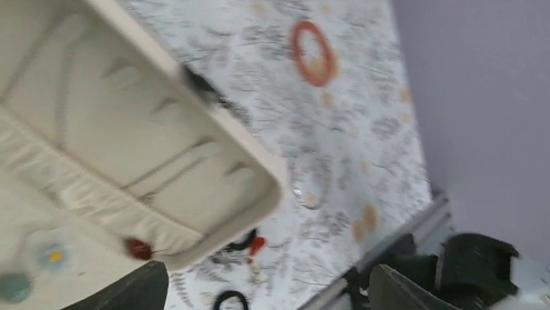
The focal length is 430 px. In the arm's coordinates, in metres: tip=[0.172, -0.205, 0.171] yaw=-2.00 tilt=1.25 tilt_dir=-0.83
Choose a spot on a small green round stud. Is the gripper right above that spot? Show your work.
Small green round stud: at (12, 286)
Going straight down, the gripper lands at: (81, 278)
Error right in the picture ≈ -0.035 m
Error up in the picture ≈ -0.005 m
Picture right, in the arm's axes = (cos(yaw), sin(yaw)) = (cos(-2.00), sin(-2.00)) = (-0.416, -0.909)
Picture up, in the arm's axes = (-sin(yaw), cos(yaw)) = (0.909, -0.416)
Move = error right * picture right + error up * picture up = -0.035 * (-0.416, -0.909) + (-0.005) * (0.909, -0.416) = (0.010, 0.034) m
New position = tip + move = (0.172, -0.205) + (0.010, 0.034) = (0.182, -0.171) m
Length of the move = sqrt(0.010^2 + 0.034^2) = 0.035 m
Lined up (within 0.02 m)? 0.035 >= 0.02, so no
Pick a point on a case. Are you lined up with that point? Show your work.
Case: at (52, 91)
Going straight down, the gripper lands at: (81, 278)
Error right in the picture ≈ -0.041 m
Error up in the picture ≈ 0.080 m
Picture right, in the arm's axes = (cos(yaw), sin(yaw)) = (cos(-2.00), sin(-2.00)) = (-0.416, -0.909)
Picture up, in the arm's axes = (-sin(yaw), cos(yaw)) = (0.909, -0.416)
Move = error right * picture right + error up * picture up = -0.041 * (-0.416, -0.909) + 0.080 * (0.909, -0.416) = (0.090, 0.004) m
New position = tip + move = (0.172, -0.205) + (0.090, 0.004) = (0.262, -0.201) m
Length of the move = sqrt(0.090^2 + 0.004^2) = 0.090 m
Lined up (within 0.02 m)? 0.090 >= 0.02, so no
